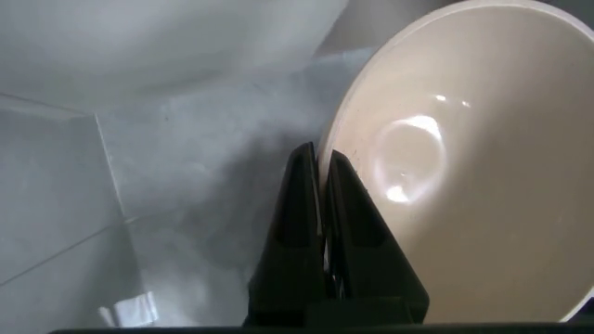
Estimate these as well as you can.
[request] Estimate the distance between the camera and the surface at column 501, row 271. (in cm) No need to be exact.
[reply] 15
[request] The surface at column 20, row 198 farther than the surface at column 511, row 139 by? (in cm) No need to be exact.
[reply] 24
[request] Quick one: depth of the surface at column 200, row 250? (in cm) No need to be exact.
[reply] 70
[request] How far away does the surface at column 85, row 156 sit from the point where this was shot? (in cm) No need to be exact.
[reply] 56
[request] Estimate the camera's range to the surface at column 490, row 118. (in cm) No need to be exact.
[reply] 15
[request] what is distance between the surface at column 490, row 118 and the surface at column 85, row 156
(in cm) No need to be exact.
[reply] 64
[request] how far between the surface at column 200, row 250 and the surface at column 511, row 139
(in cm) No need to be exact.
[reply] 67
